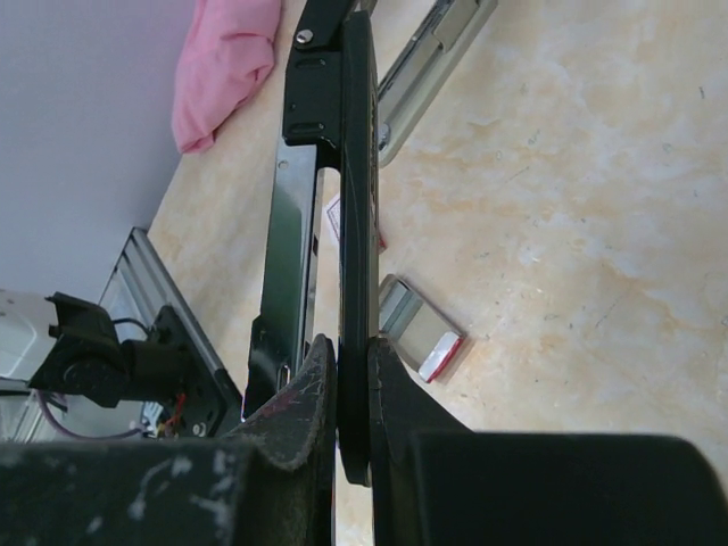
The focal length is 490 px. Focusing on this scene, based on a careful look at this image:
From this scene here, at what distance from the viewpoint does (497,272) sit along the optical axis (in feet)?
1.007

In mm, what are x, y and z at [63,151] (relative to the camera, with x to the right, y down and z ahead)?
(-399, -161, 657)

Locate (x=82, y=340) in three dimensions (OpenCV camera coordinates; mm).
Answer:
(-247, 59, 433)

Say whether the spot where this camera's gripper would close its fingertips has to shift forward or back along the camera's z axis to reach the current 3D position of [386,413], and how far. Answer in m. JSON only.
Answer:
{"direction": "back", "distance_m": 0.062}

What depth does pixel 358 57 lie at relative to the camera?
0.553 feet

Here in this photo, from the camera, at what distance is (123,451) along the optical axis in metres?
0.033

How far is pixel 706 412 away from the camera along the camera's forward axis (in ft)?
0.710

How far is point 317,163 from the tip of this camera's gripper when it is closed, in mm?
64

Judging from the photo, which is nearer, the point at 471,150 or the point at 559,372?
the point at 559,372

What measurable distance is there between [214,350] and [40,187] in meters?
0.367

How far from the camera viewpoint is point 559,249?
0.925 feet

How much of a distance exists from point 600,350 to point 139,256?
2.107 feet

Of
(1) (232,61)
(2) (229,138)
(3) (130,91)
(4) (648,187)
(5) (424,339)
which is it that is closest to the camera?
(4) (648,187)

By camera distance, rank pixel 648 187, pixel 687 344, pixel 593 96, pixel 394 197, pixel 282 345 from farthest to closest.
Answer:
pixel 394 197
pixel 593 96
pixel 648 187
pixel 687 344
pixel 282 345

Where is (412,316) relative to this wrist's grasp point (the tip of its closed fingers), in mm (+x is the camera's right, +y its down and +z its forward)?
(35, 9, 196)

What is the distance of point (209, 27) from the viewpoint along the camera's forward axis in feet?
1.914

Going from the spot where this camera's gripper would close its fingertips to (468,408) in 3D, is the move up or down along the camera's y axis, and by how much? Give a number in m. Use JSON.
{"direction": "down", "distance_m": 0.062}

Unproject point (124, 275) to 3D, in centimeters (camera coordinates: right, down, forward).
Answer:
(-35.6, 0.4, 73.6)

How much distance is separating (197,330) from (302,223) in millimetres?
423

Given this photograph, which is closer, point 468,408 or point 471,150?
point 468,408

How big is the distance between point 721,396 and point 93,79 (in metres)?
0.727

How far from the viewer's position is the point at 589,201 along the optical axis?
0.906 ft

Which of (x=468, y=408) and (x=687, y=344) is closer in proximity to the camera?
(x=687, y=344)

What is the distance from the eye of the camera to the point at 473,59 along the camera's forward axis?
1.180 feet

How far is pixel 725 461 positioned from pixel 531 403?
0.091 metres

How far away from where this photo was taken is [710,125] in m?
0.242
